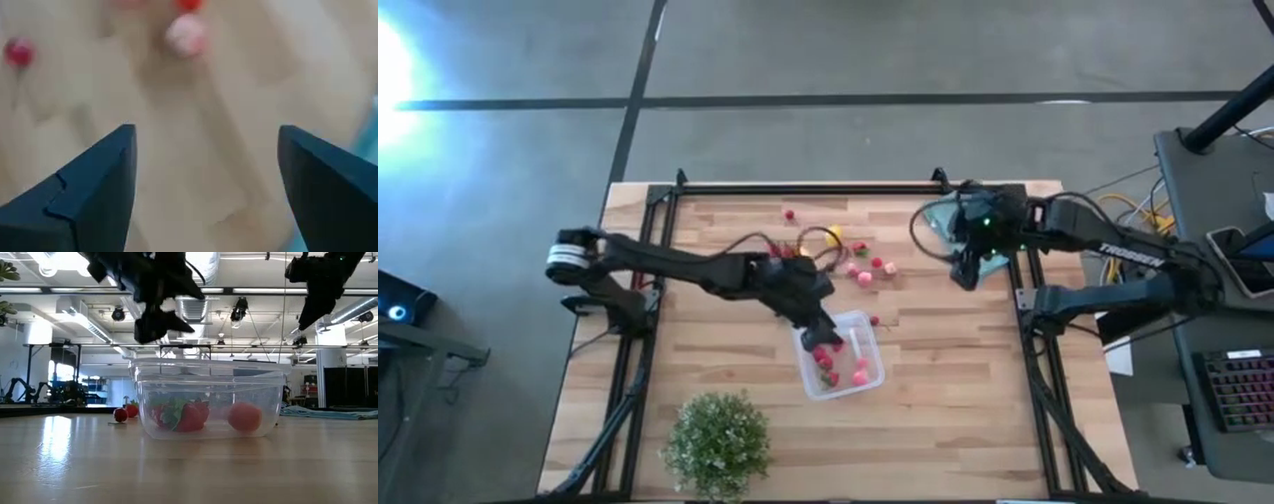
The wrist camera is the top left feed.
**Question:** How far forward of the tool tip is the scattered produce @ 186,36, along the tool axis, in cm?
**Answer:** roughly 19.3 centimeters

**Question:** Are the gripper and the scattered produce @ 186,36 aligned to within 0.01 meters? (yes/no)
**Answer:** no

